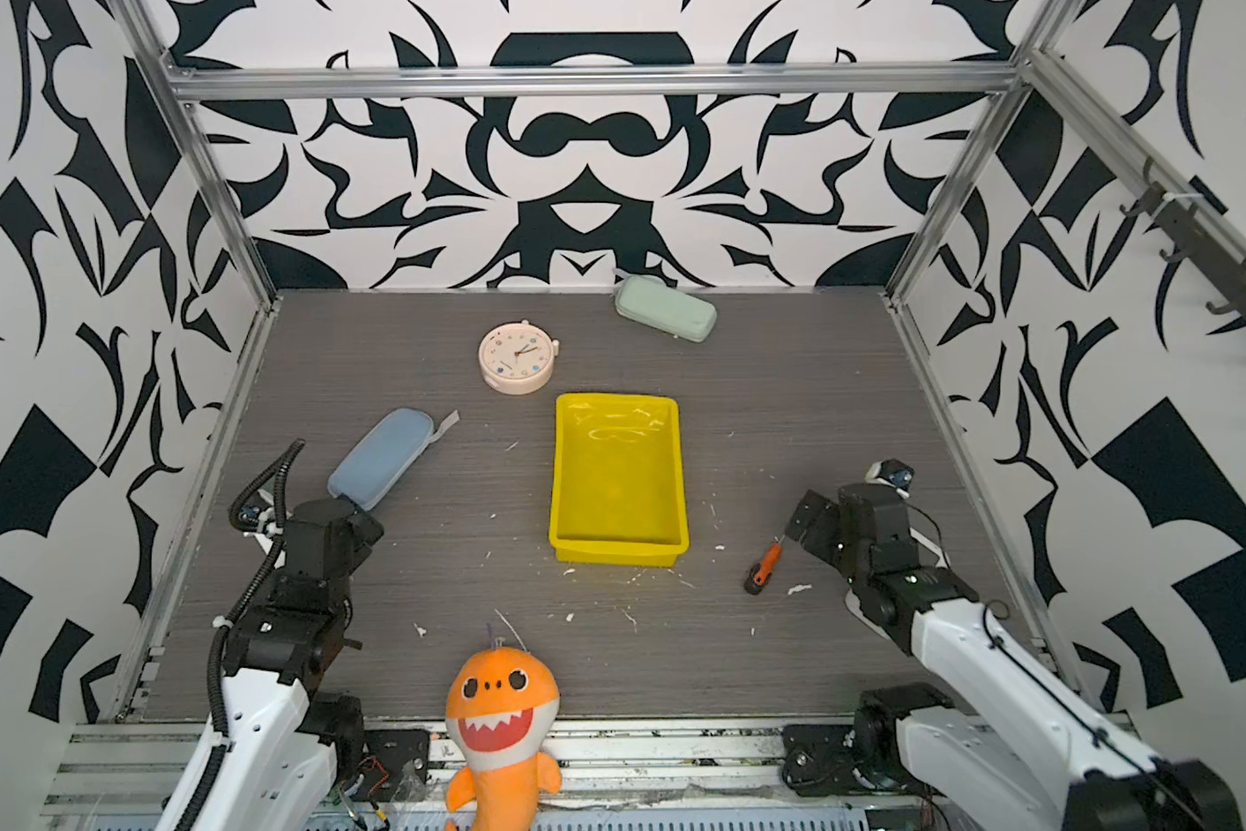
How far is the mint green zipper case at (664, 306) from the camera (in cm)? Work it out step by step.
Edges: (615, 285), (714, 328)
Real span ~ 19.6 cm
Span in the image = sqrt((714 - 615)**2 + (328 - 285)**2) = 108 px
Focal length ~ 670 px
Distance = focal length * real span / span in the image = 670 * 19.6 / 108 = 121.6 cm
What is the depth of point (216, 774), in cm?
47.8
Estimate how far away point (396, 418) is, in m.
1.04
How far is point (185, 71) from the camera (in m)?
0.94
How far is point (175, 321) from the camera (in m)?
1.00
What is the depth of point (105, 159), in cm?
85.4
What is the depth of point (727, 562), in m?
0.91
